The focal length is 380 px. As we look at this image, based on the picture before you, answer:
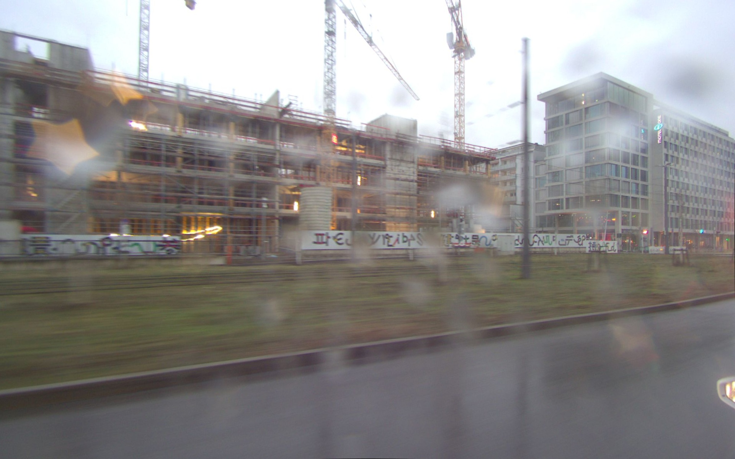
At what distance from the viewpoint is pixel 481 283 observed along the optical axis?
12.2 m

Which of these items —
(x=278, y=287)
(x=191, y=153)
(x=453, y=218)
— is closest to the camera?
(x=278, y=287)

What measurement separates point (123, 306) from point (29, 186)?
3527 centimetres

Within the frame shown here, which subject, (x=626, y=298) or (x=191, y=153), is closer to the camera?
(x=626, y=298)

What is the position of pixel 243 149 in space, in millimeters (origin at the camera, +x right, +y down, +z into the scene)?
(-15038, -9423, 44757)

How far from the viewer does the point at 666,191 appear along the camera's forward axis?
23938mm

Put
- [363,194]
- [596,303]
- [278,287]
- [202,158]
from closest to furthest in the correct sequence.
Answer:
[596,303] < [278,287] < [202,158] < [363,194]

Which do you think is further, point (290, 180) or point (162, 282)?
point (290, 180)

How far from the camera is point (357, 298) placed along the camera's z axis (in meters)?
9.42

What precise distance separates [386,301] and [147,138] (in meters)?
40.3

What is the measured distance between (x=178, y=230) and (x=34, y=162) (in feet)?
42.4

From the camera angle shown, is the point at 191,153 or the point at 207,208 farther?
the point at 191,153

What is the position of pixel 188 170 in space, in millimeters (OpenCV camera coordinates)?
(-19831, -6479, 41114)

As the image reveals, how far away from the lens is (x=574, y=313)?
691 cm

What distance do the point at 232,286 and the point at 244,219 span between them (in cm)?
3807

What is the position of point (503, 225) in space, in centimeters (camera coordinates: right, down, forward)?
(2636, -131, 7460)

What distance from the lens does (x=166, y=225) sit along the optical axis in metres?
44.3

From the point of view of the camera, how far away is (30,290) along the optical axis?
1224 cm

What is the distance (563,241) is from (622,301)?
58196mm

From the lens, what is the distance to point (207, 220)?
46890 mm

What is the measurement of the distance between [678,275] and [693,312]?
8.11 metres

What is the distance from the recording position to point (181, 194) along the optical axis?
129 feet

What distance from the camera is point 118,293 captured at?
11.5 metres
